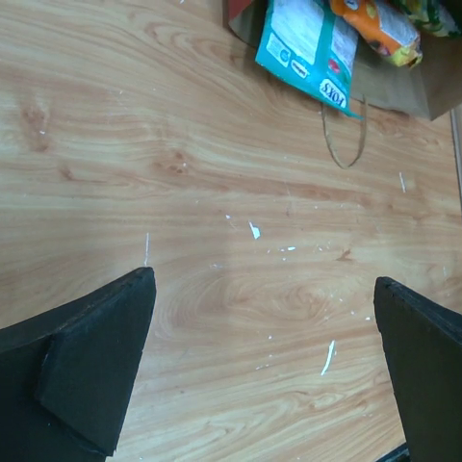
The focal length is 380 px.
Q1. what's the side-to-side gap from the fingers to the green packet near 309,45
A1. 3.5cm right

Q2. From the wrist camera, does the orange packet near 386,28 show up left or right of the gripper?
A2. right

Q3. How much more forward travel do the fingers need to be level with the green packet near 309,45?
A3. 27.1cm

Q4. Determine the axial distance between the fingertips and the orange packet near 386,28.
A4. 31.9cm

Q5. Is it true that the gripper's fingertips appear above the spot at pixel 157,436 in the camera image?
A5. yes

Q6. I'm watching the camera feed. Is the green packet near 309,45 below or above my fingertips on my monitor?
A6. above

